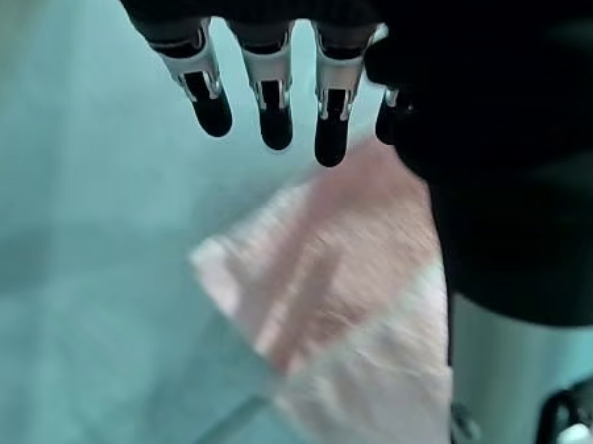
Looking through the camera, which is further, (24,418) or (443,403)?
(24,418)

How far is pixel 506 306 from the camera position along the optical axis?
0.07m

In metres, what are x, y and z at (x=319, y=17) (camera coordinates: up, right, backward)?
(0.037, 0.004, -0.074)

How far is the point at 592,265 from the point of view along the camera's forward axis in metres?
0.06

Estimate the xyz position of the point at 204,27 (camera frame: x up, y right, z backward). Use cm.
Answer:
(4.9, -2.3, -10.4)

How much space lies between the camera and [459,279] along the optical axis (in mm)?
81

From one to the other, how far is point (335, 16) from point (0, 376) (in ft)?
1.30

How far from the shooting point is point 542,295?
0.226 ft

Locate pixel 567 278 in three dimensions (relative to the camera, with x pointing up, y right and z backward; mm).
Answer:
(-9, 43, -65)

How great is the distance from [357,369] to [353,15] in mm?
253

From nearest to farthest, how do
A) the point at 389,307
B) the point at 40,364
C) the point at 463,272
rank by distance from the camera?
1. the point at 463,272
2. the point at 389,307
3. the point at 40,364

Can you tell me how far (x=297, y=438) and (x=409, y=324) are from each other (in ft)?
0.42

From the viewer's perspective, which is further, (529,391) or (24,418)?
(24,418)

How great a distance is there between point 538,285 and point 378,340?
21.4 cm

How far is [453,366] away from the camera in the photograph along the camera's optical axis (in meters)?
0.10

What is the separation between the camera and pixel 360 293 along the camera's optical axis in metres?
0.26

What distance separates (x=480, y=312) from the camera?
79 mm

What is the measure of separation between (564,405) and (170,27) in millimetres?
116

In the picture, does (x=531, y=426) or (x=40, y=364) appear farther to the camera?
(x=40, y=364)

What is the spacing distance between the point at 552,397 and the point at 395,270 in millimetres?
170

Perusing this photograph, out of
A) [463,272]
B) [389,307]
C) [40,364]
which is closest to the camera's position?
[463,272]

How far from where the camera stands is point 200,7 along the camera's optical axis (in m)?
0.08

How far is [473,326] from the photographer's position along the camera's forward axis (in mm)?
83
